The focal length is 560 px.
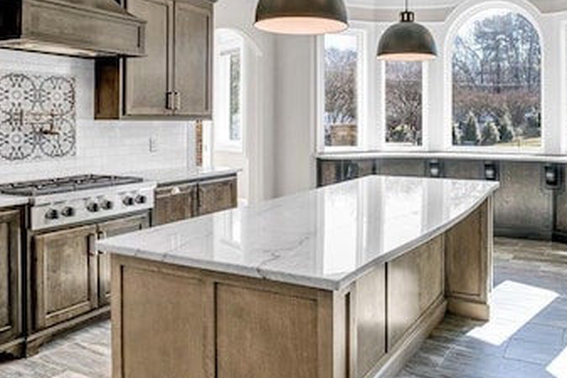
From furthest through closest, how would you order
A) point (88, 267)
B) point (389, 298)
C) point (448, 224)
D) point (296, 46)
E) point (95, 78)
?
point (296, 46)
point (95, 78)
point (88, 267)
point (389, 298)
point (448, 224)

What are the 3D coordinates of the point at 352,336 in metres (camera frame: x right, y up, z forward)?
(0.23, -0.47, 1.84)

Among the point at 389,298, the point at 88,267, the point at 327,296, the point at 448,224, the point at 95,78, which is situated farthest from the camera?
the point at 95,78

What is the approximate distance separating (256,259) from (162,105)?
2.99 metres

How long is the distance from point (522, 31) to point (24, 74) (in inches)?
201

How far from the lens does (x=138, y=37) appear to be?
4009 mm

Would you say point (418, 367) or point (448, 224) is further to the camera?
point (418, 367)

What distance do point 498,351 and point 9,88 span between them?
3.51 metres

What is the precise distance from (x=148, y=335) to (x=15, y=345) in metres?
1.69

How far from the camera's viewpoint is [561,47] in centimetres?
578

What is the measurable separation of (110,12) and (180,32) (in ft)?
3.10

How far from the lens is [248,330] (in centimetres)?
189

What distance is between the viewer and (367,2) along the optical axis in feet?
21.6

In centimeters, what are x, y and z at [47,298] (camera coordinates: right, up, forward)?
(-136, -62, 351)

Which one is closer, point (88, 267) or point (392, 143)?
point (88, 267)

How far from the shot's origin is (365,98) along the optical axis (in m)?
6.75

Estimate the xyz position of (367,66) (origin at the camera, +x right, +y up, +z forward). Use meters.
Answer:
(1.04, 1.51, 6.70)

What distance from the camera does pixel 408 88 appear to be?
6.71 meters

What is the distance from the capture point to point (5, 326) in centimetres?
335

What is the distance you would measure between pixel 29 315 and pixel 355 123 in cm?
436

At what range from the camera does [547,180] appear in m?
5.71

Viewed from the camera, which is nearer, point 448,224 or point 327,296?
point 327,296

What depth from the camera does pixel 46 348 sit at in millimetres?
3582
